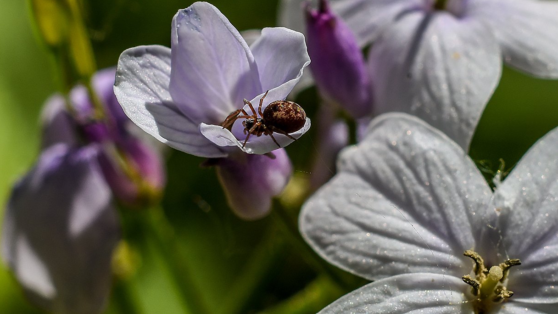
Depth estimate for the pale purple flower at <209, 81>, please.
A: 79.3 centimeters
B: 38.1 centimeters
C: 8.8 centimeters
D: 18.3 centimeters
C
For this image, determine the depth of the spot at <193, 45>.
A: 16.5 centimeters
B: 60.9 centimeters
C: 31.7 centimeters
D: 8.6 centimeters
D
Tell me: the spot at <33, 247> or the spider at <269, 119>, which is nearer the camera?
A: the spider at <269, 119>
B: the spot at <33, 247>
A
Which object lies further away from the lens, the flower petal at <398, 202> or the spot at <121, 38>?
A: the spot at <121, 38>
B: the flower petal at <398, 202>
A
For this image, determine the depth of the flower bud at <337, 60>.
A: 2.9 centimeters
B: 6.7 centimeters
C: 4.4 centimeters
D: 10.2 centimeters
D
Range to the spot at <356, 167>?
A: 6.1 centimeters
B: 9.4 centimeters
B
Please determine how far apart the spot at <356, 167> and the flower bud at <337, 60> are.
1.2 centimeters
